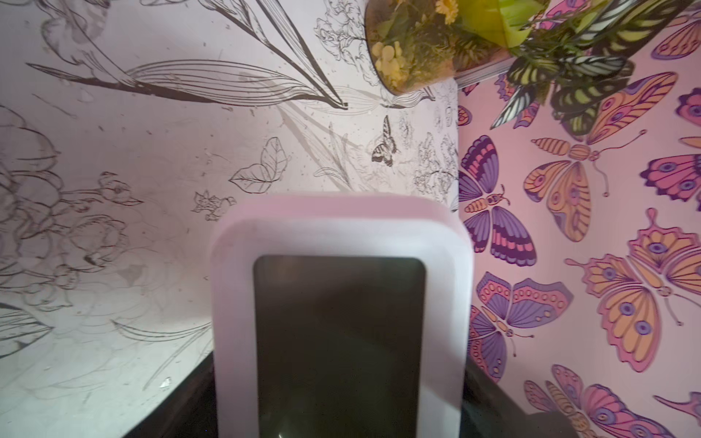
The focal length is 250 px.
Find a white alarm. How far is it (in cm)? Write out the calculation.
Position in the image: (383, 254)
Endpoints: (213, 316), (468, 316)
Apparent size = 468 − 213 = 255 px
Real size ≈ 6.8 cm
Depth = focal length × real size ÷ apparent size = 250 × 6.8 ÷ 255 = 6.7 cm
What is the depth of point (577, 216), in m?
0.516
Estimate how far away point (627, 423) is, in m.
0.437
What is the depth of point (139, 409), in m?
0.159
